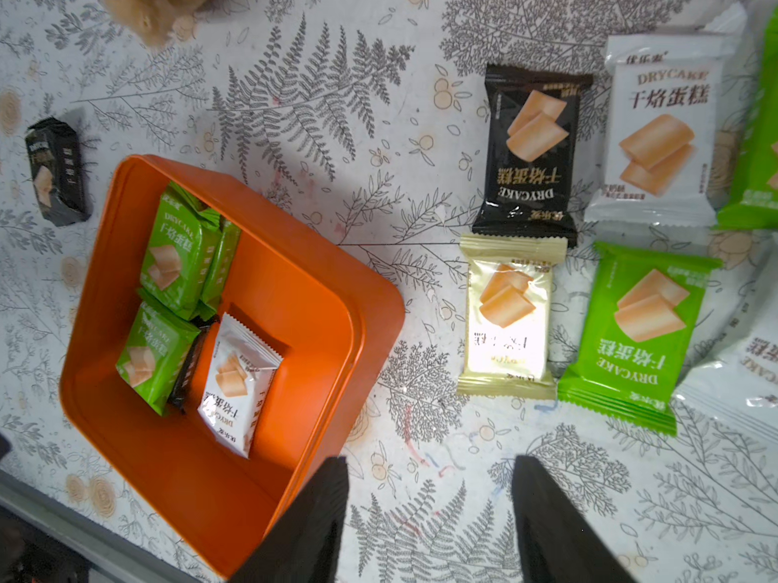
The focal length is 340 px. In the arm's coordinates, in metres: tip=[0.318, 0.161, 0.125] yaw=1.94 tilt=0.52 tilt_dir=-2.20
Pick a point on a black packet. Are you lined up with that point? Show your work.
Black packet: at (526, 186)
Where the gripper would land: (482, 375)
Error right in the picture ≈ 0.022 m
Error up in the picture ≈ 0.095 m
Picture right, in the arm's axes = (cos(yaw), sin(yaw)) = (cos(1.94), sin(1.94)) = (-0.361, 0.933)
Picture up, in the arm's axes = (-sin(yaw), cos(yaw)) = (-0.933, -0.361)
Move = error right × picture right + error up × picture up = 0.022 × (-0.361, 0.933) + 0.095 × (-0.933, -0.361) = (-0.097, -0.014) m
New position = tip + move = (0.318, 0.161) + (-0.097, -0.014) = (0.221, 0.147) m
Length of the move = √((-0.097)² + (-0.014)²) = 0.098 m
Lined up (within 0.02 m)? 0.098 ≥ 0.02, so no
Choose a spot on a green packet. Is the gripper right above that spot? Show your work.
Green packet: at (622, 376)
Where the gripper would land: (482, 375)
Error right in the picture ≈ 0.068 m
Error up in the picture ≈ 0.008 m
Picture right, in the arm's axes = (cos(yaw), sin(yaw)) = (cos(1.94), sin(1.94)) = (-0.361, 0.933)
Picture up, in the arm's axes = (-sin(yaw), cos(yaw)) = (-0.933, -0.361)
Move = error right × picture right + error up × picture up = 0.068 × (-0.361, 0.933) + 0.008 × (-0.933, -0.361) = (-0.032, 0.061) m
New position = tip + move = (0.318, 0.161) + (-0.032, 0.061) = (0.286, 0.222) m
Length of the move = √((-0.032)² + 0.061²) = 0.069 m
Lined up (within 0.02 m)? 0.069 ≥ 0.02, so no
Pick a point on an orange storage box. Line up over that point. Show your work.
Orange storage box: at (309, 299)
Where the gripper would land: (482, 375)
Error right in the picture ≈ -0.121 m
Error up in the picture ≈ 0.036 m
Picture right, in the arm's axes = (cos(yaw), sin(yaw)) = (cos(1.94), sin(1.94)) = (-0.361, 0.933)
Picture up, in the arm's axes = (-sin(yaw), cos(yaw)) = (-0.933, -0.361)
Move = error right × picture right + error up × picture up = -0.121 × (-0.361, 0.933) + 0.036 × (-0.933, -0.361) = (0.010, -0.126) m
New position = tip + move = (0.318, 0.161) + (0.010, -0.126) = (0.328, 0.035) m
Length of the move = √(0.010² + (-0.126)²) = 0.126 m
Already lined up (within 0.02 m)? 0.126 ≥ 0.02, so no
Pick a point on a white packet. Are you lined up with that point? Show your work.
White packet: at (246, 361)
Where the gripper would land: (482, 375)
Error right in the picture ≈ -0.161 m
Error up in the picture ≈ -0.004 m
Picture right, in the arm's axes = (cos(yaw), sin(yaw)) = (cos(1.94), sin(1.94)) = (-0.361, 0.933)
Picture up, in the arm's axes = (-sin(yaw), cos(yaw)) = (-0.933, -0.361)
Move = error right × picture right + error up × picture up = -0.161 × (-0.361, 0.933) + (-0.004) × (-0.933, -0.361) = (0.062, -0.149) m
New position = tip + move = (0.318, 0.161) + (0.062, -0.149) = (0.380, 0.012) m
Length of the move = √(0.062² + (-0.149)²) = 0.161 m
Lined up (within 0.02 m)? 0.161 ≥ 0.02, so no
